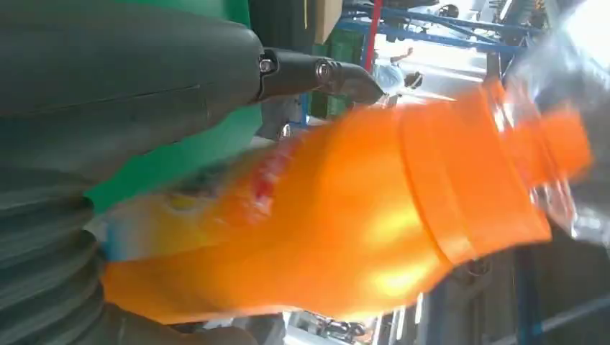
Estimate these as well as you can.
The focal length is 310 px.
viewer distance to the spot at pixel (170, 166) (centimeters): 56.9
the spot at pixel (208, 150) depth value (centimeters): 67.9
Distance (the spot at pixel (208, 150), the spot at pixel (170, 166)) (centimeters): 12.2
